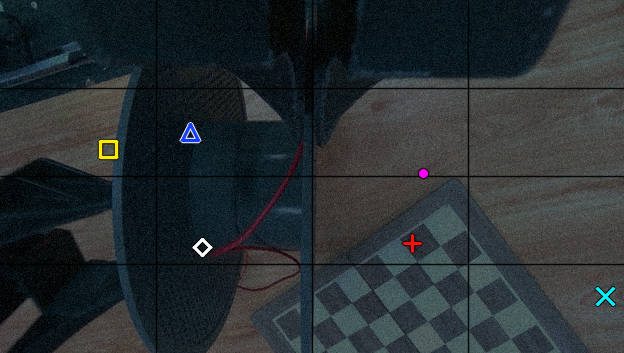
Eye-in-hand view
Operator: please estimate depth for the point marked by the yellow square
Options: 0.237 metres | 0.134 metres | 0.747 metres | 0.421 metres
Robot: 0.421 metres
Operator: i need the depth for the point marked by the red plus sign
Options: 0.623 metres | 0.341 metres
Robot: 0.341 metres
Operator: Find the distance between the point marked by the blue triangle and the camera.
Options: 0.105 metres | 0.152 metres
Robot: 0.152 metres
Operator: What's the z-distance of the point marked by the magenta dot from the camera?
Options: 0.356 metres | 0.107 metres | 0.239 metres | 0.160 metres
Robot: 0.356 metres
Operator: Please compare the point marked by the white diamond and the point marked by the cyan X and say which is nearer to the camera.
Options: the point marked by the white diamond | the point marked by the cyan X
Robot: the point marked by the white diamond
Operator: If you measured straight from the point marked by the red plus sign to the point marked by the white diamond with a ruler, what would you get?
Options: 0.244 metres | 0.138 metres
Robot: 0.244 metres
